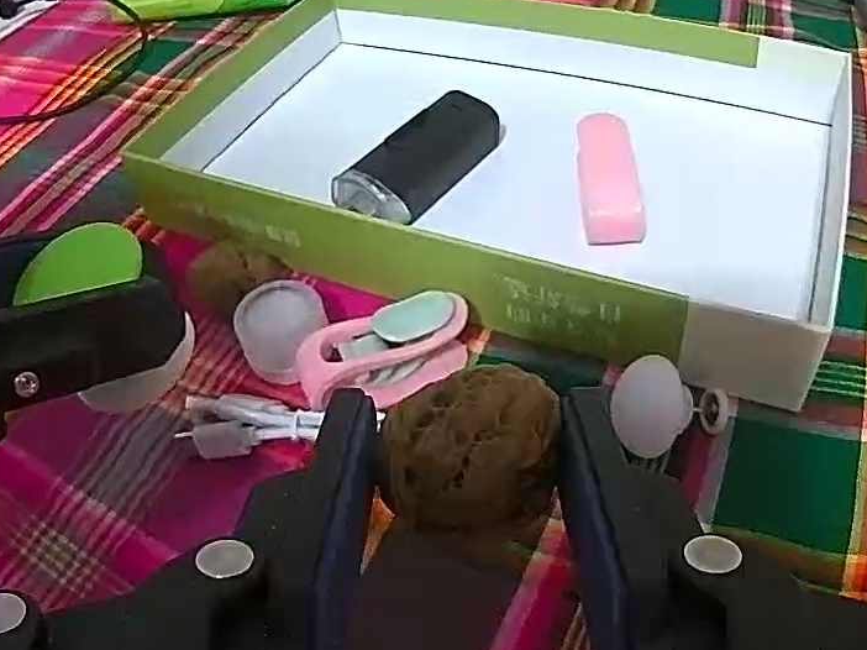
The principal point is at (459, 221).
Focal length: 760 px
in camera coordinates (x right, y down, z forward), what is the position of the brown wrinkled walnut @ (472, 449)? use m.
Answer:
(0.002, 0.032, 0.103)
